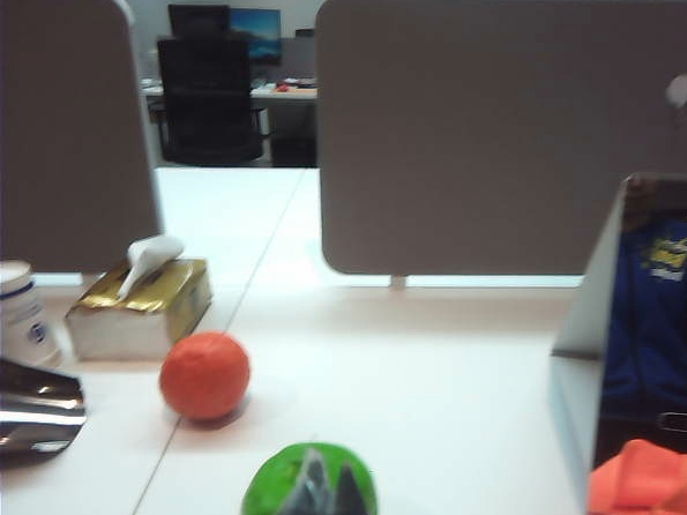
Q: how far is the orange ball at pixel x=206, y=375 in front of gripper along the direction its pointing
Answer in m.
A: About 0.257 m along the axis.
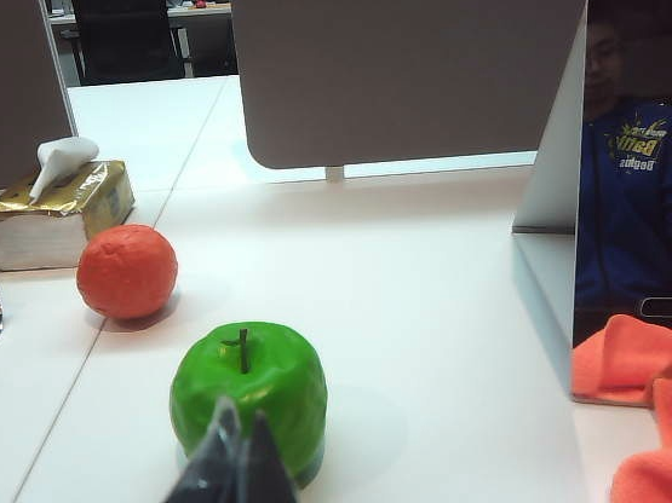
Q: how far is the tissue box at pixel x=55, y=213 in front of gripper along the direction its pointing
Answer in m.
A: About 0.359 m along the axis.
